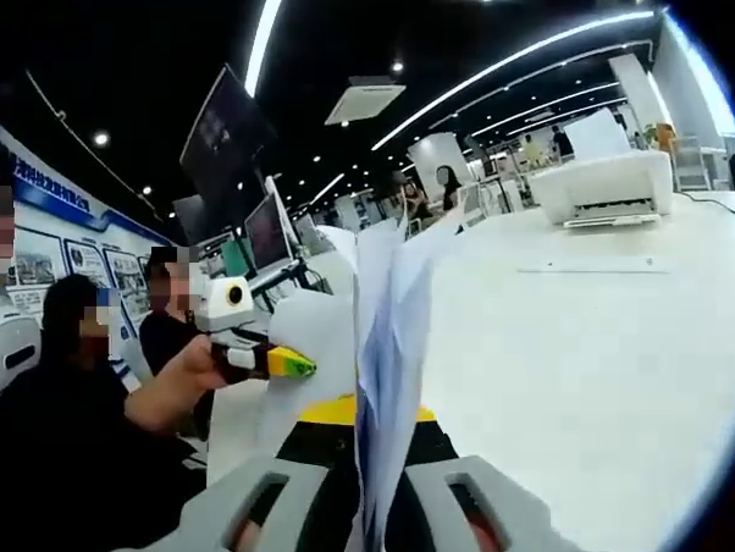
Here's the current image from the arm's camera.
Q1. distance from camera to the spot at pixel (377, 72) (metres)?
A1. About 2.654 m.

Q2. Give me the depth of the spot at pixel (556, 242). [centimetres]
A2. About 45.6 cm.

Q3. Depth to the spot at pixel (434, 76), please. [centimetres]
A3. About 309.7 cm.

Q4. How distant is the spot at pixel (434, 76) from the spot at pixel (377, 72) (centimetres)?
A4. About 112.8 cm.

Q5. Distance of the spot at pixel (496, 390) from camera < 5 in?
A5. No.

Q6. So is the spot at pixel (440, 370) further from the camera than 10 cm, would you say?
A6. Yes.

